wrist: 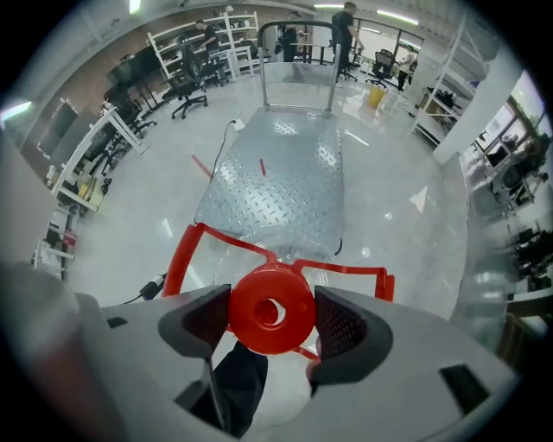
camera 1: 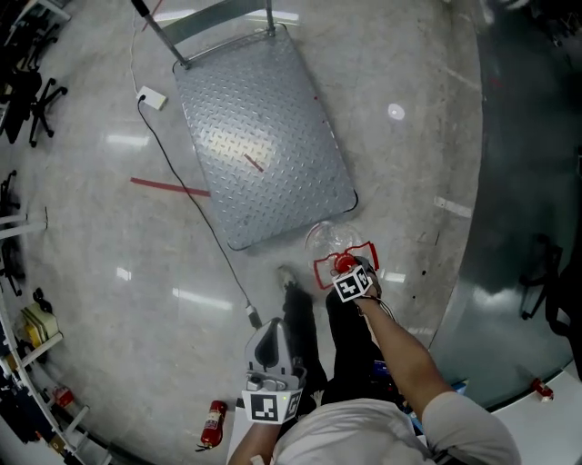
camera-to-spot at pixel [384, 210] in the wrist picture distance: 69.2 centimeters
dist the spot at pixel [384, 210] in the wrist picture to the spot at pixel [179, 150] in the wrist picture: 187.8 centimeters
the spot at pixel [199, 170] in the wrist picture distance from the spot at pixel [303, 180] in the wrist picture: 86.7 centimeters
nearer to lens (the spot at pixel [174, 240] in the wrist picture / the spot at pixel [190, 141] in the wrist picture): the spot at pixel [174, 240] in the wrist picture
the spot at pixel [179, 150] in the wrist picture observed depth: 109.1 centimeters
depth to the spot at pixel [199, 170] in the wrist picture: 94.1 centimeters
